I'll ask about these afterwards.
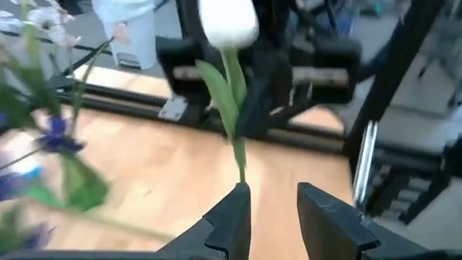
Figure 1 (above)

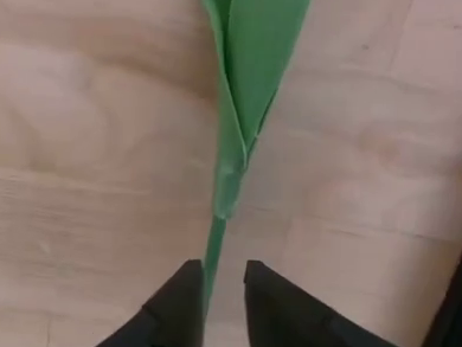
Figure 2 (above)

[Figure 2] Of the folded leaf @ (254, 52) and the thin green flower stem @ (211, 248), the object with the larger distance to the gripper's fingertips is the folded leaf.
